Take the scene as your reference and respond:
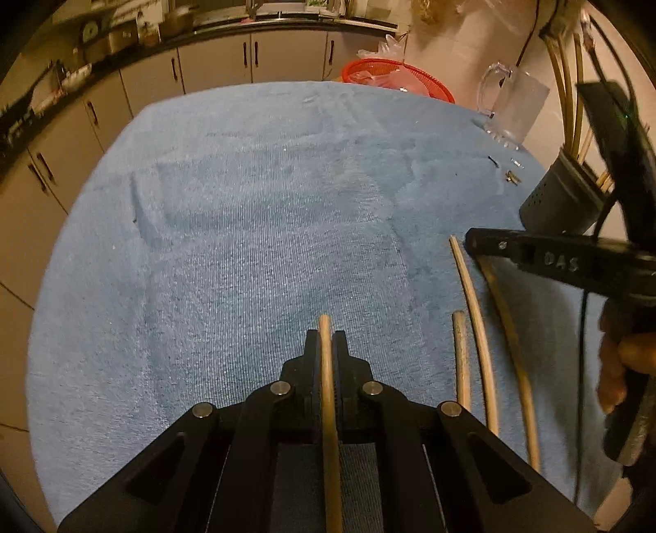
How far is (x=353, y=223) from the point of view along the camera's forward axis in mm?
169

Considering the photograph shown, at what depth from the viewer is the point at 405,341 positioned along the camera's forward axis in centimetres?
13.1

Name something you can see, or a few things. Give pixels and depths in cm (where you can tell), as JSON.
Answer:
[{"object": "blue towel", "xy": [254, 230], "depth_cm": 15.8}, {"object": "wooden chopstick", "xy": [327, 369]}]

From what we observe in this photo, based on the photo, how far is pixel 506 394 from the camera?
0.382ft

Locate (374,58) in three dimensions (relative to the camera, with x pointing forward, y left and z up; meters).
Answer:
(0.568, -0.149, 0.674)

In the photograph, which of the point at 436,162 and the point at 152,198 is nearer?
the point at 152,198

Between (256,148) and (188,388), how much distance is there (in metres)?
0.201

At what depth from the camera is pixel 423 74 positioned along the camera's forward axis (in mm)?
572

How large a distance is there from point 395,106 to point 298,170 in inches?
9.01

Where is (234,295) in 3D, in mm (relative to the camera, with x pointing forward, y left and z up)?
(135, 52, -13)

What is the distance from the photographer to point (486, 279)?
15.8 cm

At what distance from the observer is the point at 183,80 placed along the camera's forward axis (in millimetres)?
833

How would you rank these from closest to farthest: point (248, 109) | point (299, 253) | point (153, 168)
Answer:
point (299, 253), point (153, 168), point (248, 109)

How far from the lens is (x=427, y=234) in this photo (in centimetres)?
17.3

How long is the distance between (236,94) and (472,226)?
0.349 metres

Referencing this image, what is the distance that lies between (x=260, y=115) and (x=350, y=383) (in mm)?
287

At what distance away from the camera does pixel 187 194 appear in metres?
0.169

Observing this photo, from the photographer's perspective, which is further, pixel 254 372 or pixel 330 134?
pixel 330 134
